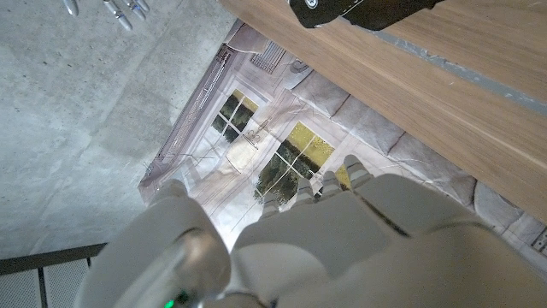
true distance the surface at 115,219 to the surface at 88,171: 44 cm.
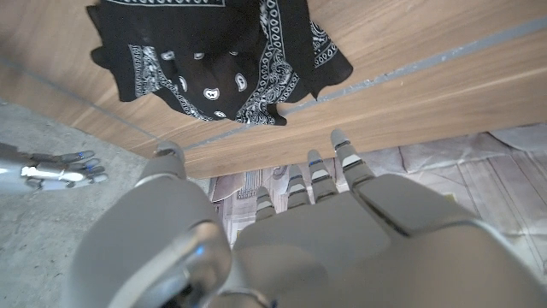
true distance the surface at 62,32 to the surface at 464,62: 65 cm.
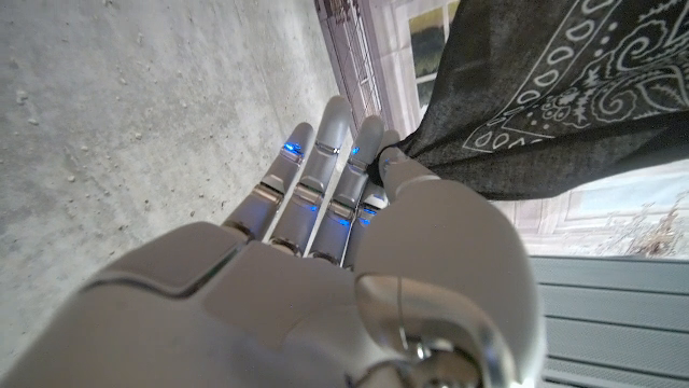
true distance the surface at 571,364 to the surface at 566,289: 39 cm.
